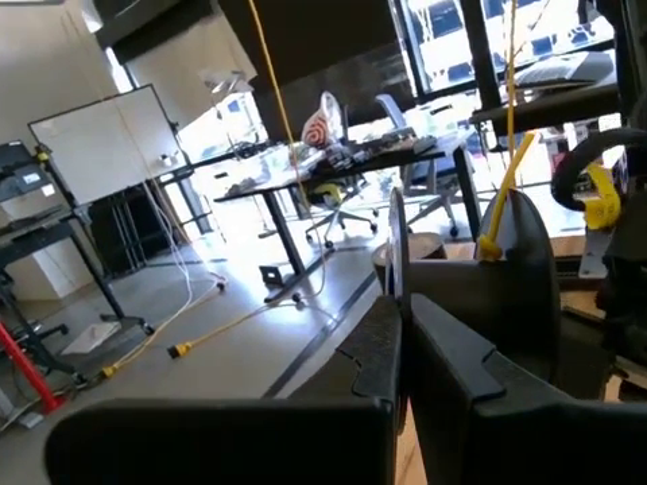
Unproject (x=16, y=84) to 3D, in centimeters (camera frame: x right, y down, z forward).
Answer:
(-267.4, -138.5, 399.7)

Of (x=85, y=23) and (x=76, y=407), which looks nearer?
(x=76, y=407)

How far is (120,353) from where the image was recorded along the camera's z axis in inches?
127.23

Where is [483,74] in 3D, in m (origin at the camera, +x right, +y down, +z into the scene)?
(0.380, -0.398, 1.011)

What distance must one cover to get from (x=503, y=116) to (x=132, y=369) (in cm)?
282.0

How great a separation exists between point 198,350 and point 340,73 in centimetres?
230.4

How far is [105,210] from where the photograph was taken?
15.126 feet

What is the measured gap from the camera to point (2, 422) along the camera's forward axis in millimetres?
2828

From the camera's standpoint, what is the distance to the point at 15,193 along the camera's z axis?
10.425 ft

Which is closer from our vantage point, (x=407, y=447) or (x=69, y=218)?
(x=407, y=447)

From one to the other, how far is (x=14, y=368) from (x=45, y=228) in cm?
105.6

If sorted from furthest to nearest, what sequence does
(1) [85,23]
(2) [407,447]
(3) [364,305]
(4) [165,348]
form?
(1) [85,23] → (4) [165,348] → (3) [364,305] → (2) [407,447]

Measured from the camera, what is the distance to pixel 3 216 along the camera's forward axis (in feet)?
11.048

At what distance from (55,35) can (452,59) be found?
11.839 ft

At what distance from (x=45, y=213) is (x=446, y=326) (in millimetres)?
3716

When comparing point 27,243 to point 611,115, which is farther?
point 27,243

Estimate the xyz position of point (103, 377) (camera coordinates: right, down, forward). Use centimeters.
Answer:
(-146.7, 90.7, 300.0)

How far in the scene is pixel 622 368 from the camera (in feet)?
0.668

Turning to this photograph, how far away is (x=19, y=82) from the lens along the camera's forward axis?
401.2 centimetres

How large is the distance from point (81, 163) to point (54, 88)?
1027mm

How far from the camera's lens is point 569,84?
3.574 ft

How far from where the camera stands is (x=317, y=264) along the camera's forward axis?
11.920 ft

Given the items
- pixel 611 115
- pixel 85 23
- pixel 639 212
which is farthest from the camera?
pixel 85 23
